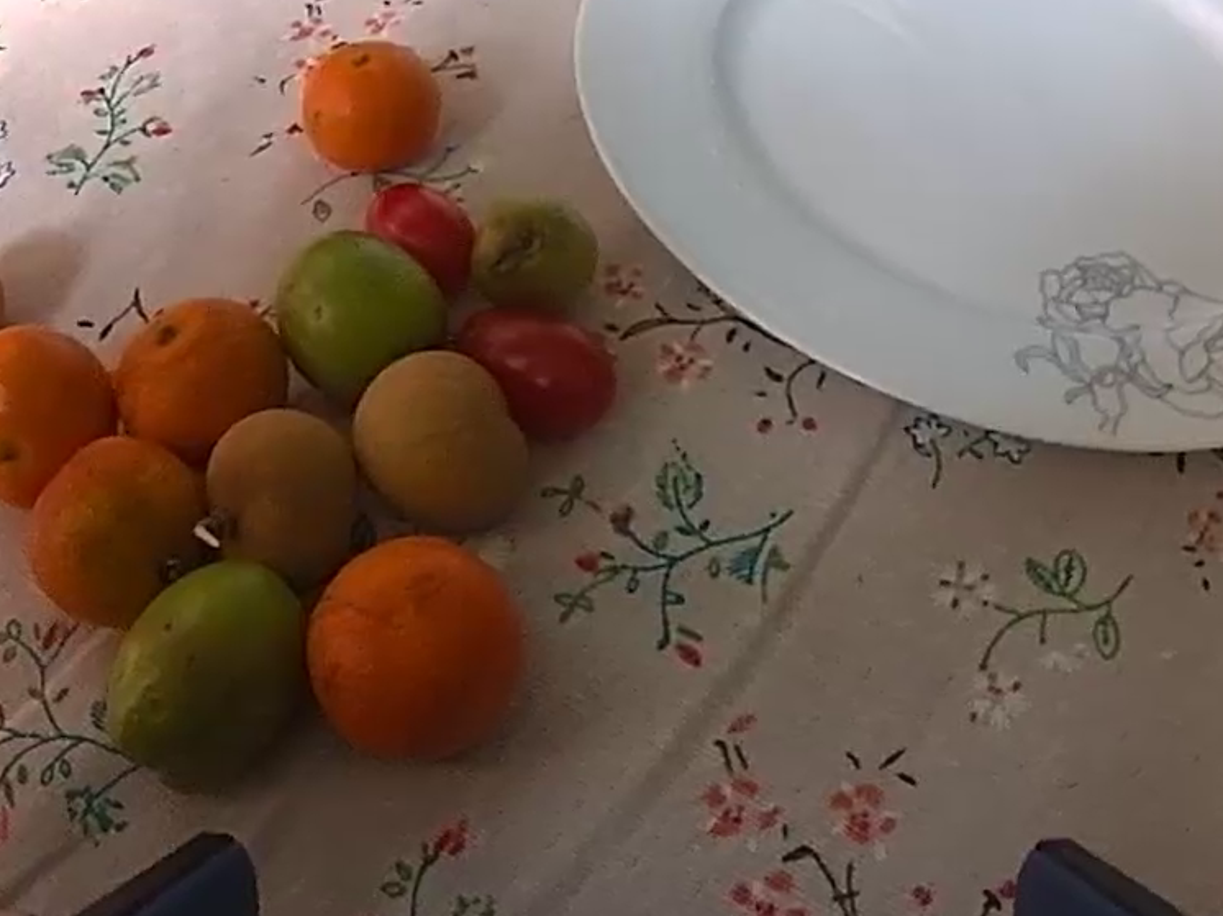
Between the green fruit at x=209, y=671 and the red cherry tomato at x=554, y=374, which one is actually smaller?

The red cherry tomato

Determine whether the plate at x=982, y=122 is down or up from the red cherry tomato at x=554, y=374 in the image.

Up

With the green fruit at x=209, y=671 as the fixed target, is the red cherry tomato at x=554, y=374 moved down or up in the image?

Down

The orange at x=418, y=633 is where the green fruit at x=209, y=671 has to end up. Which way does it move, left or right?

Right

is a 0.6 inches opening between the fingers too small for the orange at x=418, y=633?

Yes

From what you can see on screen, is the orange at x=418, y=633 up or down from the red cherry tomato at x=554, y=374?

Down

